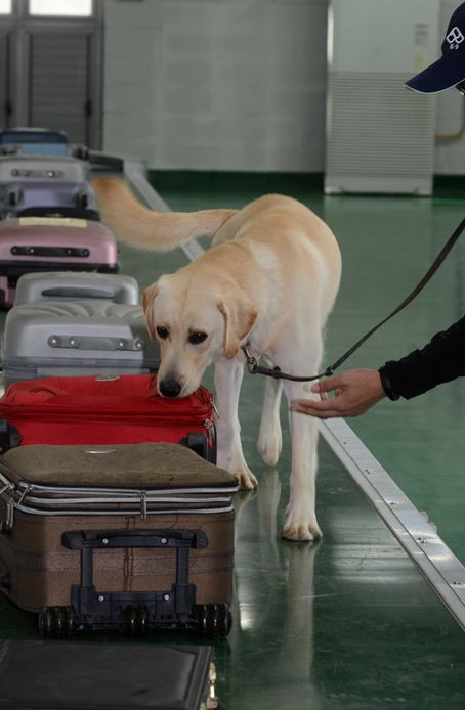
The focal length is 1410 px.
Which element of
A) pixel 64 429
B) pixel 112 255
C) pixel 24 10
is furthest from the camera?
pixel 24 10

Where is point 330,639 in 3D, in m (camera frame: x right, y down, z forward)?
(0.22, 0.65, 3.20)

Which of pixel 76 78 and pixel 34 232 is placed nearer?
pixel 34 232

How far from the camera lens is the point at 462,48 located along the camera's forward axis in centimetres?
231

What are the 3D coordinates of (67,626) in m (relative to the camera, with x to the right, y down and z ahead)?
(-0.36, 0.60, 3.09)

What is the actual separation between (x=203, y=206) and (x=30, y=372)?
1016cm

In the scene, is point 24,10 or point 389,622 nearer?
point 389,622

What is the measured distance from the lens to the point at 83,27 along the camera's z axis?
684 inches

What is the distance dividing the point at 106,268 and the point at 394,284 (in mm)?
2602

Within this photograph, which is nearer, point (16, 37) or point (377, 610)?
point (377, 610)

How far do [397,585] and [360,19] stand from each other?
13.8 meters

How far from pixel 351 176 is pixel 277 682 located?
567 inches

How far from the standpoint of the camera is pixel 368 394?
2.69 m

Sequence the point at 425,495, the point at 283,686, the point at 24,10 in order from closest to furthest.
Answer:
the point at 283,686 < the point at 425,495 < the point at 24,10

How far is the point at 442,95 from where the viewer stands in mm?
17178

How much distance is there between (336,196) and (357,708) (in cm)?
1427

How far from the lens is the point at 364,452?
498cm

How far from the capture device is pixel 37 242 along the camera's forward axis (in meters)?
7.43

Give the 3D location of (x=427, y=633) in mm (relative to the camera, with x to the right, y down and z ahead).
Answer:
(451, 645, 3239)

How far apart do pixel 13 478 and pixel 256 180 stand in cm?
1450

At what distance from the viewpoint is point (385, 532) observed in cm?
403

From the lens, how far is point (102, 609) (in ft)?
10.3

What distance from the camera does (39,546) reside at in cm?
314
